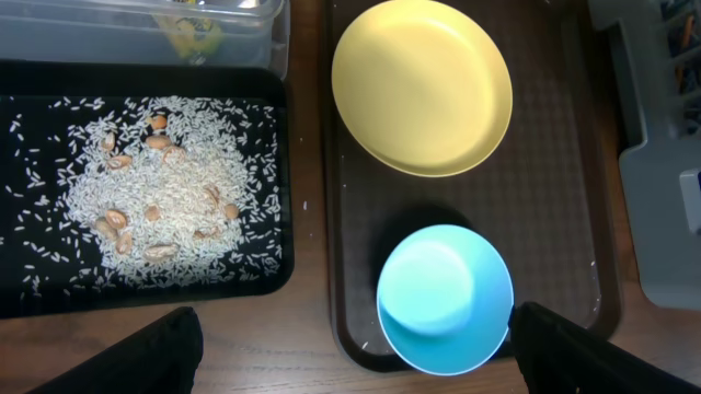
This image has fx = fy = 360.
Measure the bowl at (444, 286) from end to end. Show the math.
Physical span ~ 12.0 cm
Edge pixels: (445, 224), (445, 374)
Span in pixels = 374 - 224 = 150 px
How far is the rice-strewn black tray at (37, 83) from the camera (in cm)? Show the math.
Physical span ~ 19.0 cm
Edge pixels: (146, 67), (146, 303)
Span in pixels = 303 - 67 = 236 px
Distance from the camera = focal length * physical span / span in pixels = 360 * 19.0 / 236 = 29.0 cm
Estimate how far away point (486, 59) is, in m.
0.368
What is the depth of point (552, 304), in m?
0.356
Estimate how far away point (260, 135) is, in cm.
32.5
